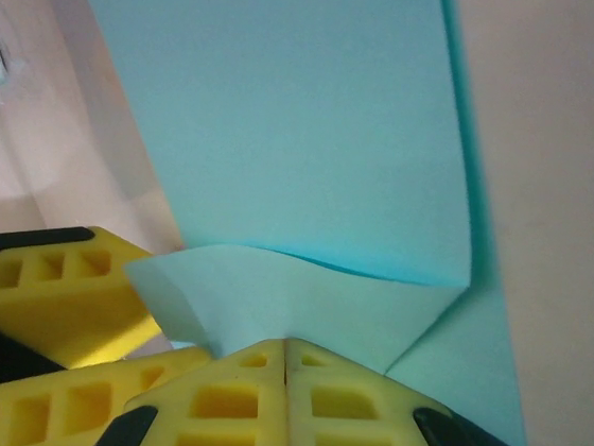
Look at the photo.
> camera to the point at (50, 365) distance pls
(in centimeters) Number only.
13.5
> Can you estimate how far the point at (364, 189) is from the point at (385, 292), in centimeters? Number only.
1.7
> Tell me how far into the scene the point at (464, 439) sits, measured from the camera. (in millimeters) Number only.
58
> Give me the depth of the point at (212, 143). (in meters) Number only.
0.093
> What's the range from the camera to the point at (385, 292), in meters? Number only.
0.067
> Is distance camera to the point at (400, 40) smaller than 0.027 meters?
No.
